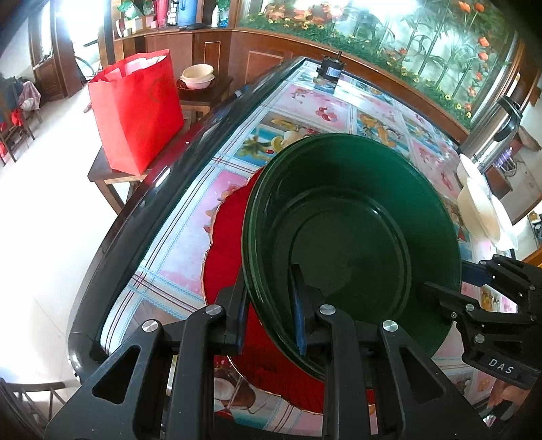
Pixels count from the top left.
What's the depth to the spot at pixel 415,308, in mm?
~130mm
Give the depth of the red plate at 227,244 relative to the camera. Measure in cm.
~12.5cm
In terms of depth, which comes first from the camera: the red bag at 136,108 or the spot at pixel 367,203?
the spot at pixel 367,203
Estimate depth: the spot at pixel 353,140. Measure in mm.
~143mm
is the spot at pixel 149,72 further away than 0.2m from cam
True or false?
true
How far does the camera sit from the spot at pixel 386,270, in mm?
~156mm
